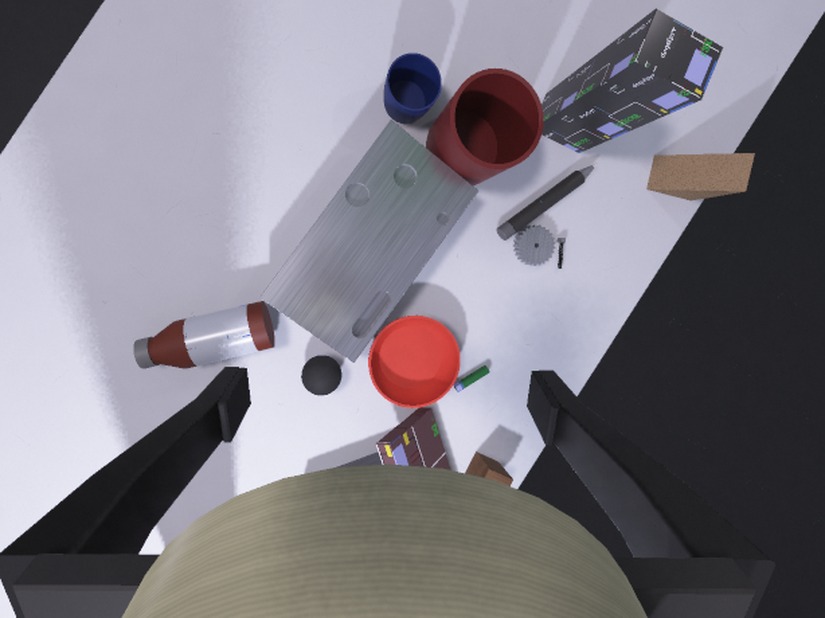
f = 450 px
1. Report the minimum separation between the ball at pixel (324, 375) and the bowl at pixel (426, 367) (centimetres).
2.9
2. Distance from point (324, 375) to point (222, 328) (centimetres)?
11.0
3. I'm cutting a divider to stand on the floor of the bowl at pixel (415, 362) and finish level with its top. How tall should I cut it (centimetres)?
2.6
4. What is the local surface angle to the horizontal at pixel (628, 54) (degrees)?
90
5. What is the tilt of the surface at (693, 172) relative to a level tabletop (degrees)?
50
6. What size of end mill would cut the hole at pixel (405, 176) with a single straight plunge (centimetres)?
2.3
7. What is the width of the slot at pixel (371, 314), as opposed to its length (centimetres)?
1.7
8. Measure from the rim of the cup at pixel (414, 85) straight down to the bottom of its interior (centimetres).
5.2
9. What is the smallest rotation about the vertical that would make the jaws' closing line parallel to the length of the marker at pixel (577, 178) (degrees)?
36
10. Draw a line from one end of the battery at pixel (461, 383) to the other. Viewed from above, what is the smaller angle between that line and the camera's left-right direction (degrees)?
30
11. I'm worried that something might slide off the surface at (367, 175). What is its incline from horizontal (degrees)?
1
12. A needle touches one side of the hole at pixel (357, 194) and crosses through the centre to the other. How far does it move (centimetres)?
2.4
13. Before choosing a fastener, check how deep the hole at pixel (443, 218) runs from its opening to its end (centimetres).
0.8
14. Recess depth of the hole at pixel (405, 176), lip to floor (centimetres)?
0.7
